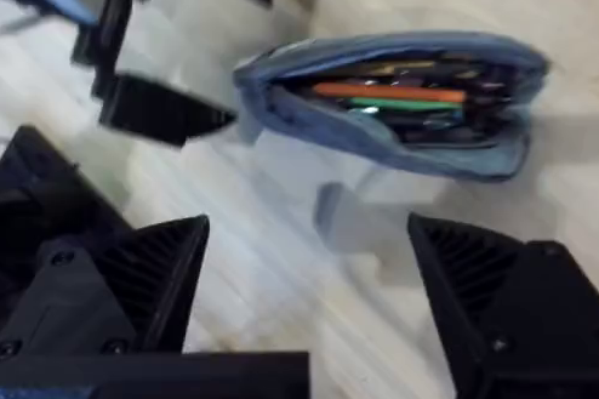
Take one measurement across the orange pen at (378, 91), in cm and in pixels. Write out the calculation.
Actual size ≈ 11.2 cm
Edge pixels: (313, 88), (465, 97)
Size in pixels = √((465 − 313)² + (97 − 88)²) = 152 px
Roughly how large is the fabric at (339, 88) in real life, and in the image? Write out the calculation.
Actual size ≈ 22.3 cm
Edge pixels: (235, 75), (527, 113)
Size in pixels = √((527 − 235)² + (113 − 75)²) = 294 px
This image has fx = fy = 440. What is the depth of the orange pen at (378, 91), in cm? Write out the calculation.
Depth = focal length × actual size ÷ size in pixels = 440 × 11.2 ÷ 152 = 32.4 cm
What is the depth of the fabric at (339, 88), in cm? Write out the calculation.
Depth = focal length × actual size ÷ size in pixels = 440 × 22.3 ÷ 294 = 33.4 cm
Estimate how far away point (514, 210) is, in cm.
36.2
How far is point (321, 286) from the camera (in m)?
0.42
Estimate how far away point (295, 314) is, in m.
0.43
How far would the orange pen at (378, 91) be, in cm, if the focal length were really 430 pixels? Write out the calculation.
Depth = focal length × actual size ÷ size in pixels = 430 × 11.2 ÷ 152 = 31.7 cm
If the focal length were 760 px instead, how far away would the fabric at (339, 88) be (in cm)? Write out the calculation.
Depth = focal length × actual size ÷ size in pixels = 760 × 22.3 ÷ 294 = 57.6 cm
